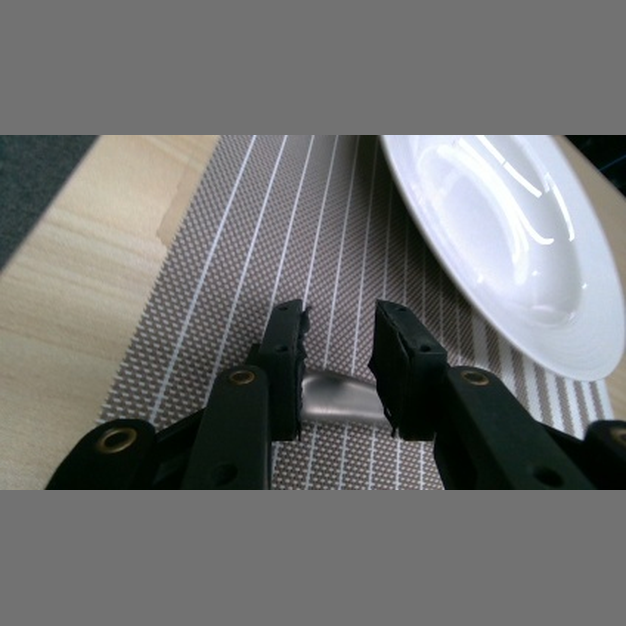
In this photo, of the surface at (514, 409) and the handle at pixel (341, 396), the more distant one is the handle at pixel (341, 396).
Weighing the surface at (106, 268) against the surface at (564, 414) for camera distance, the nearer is the surface at (106, 268).
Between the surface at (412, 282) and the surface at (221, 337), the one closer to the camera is the surface at (221, 337).
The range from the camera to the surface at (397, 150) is 129mm.
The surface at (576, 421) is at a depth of 197mm.
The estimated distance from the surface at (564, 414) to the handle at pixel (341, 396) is 179mm.
